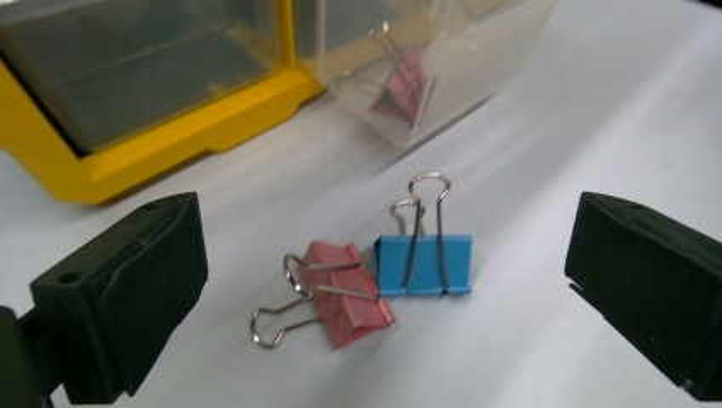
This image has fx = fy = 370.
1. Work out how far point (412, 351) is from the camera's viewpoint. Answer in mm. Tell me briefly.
Roughly 153 mm.
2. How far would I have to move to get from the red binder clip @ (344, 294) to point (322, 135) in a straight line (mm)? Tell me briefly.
Just about 111 mm.
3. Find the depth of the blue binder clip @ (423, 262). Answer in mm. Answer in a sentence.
It's roughly 163 mm from the lens.
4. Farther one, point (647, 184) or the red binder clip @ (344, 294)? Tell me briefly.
Point (647, 184).
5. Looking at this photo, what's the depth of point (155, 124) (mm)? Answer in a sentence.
It's about 184 mm away.
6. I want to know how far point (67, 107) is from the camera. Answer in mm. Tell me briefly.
Somewhere near 149 mm.
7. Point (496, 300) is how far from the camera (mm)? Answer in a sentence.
I'd say 170 mm.
